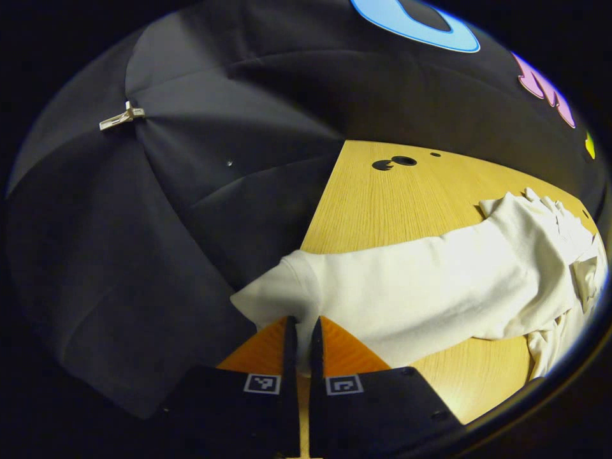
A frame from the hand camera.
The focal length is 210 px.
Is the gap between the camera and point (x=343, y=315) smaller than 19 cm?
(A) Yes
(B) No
(A)
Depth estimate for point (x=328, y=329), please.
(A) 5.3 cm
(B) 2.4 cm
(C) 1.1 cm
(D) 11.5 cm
(D)
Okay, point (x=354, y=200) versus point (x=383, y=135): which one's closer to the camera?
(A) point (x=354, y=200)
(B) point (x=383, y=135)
(A)
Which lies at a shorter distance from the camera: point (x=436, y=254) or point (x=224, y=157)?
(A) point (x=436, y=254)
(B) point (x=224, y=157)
(A)
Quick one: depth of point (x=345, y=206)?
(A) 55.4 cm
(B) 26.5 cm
(B)
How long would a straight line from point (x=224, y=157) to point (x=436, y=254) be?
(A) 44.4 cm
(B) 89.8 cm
(A)
